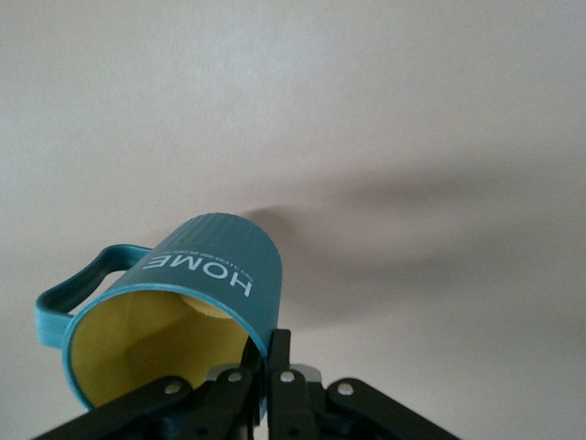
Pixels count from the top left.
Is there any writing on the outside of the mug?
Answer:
Yes, the word "HOME" is written on it in white capital letters, appearing upside down.
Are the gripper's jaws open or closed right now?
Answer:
The gripper's jaws look closed, with the rim of the mug pinched between them.
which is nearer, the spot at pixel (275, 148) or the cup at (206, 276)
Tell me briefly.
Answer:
The nearer one is the cup at (206, 276).
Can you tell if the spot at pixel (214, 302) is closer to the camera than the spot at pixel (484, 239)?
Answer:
yes
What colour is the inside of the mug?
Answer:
The inside of the mug is yellow.
